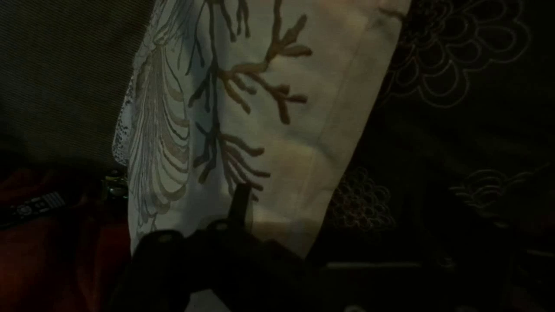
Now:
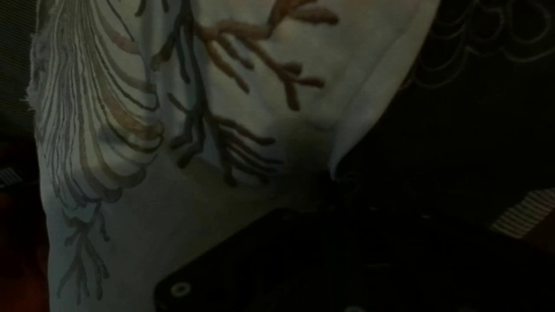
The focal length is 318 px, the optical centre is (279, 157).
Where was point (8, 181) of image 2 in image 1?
[54, 205]
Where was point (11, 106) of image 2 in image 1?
[62, 137]
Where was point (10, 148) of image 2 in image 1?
[57, 175]
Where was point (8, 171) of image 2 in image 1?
[55, 196]
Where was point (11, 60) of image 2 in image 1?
[67, 97]
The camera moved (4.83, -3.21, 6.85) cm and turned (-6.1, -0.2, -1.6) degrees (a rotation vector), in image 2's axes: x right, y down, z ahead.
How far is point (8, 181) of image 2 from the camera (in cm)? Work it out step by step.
Match in image 1: (54, 205)
Lens distortion: small
Without the rotation = (54, 205) rotated by (6.1, 0.2, 1.6) degrees = (57, 165)
Shift in x = 57 - 8 = 49 px
Pixels from centre = 57 - 279 = -222 px
Depth = (focal length * move right - pixels from centre * move ahead) / shift = (318 * 4.83 - (-222) * 6.85) / 49 = (1535.94 - (-1520.7)) / 49 = 3056.64 / 49 = 62.4 cm
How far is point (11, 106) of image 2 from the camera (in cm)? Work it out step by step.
Match in image 1: (62, 137)
Lens distortion: small
Without the rotation = (62, 137) rotated by (6.1, 0.2, 1.6) degrees = (62, 97)
Shift in x = 62 - 11 = 51 px
Pixels from centre = 62 - 279 = -217 px
Depth = (focal length * move right - pixels from centre * move ahead) / shift = (318 * 4.83 - (-217) * 6.85) / 51 = (1535.94 - (-1486.45)) / 51 = 3022.39 / 51 = 59.3 cm
